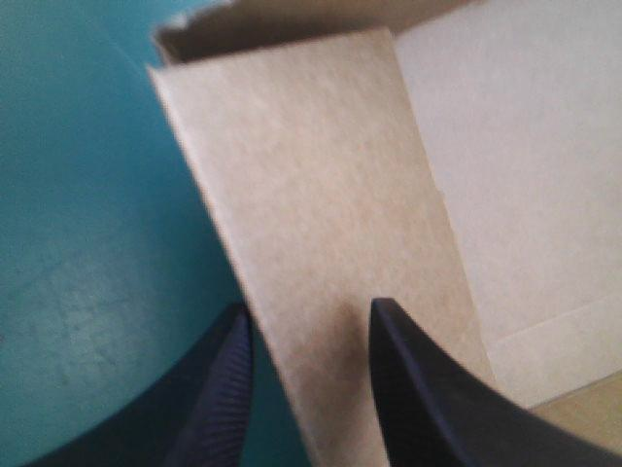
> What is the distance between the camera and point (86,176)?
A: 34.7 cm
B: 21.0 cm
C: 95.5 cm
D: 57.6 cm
B
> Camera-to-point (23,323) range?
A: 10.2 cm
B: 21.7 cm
B
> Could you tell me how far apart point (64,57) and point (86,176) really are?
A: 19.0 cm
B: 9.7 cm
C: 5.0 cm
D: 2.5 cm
C
